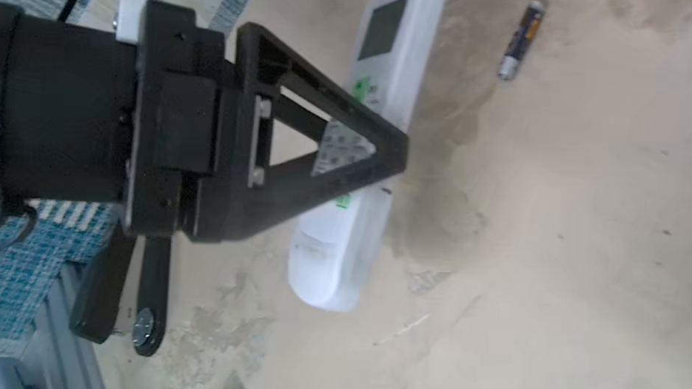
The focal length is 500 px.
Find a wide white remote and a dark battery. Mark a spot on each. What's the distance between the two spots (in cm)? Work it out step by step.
Wide white remote: at (337, 236), depth ≈ 21.1 cm
Dark battery: at (534, 14), depth ≈ 27.4 cm
Offset across the image ≈ 14.5 cm
Depth offset = 27.4 - 21.1 = 6.3 cm
Distance = √(offset across the image² + depth offset²) = √(14.5² + 6.3²) = 15.8 cm
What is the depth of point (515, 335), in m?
0.228
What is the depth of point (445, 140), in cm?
29.2
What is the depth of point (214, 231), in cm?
15.7
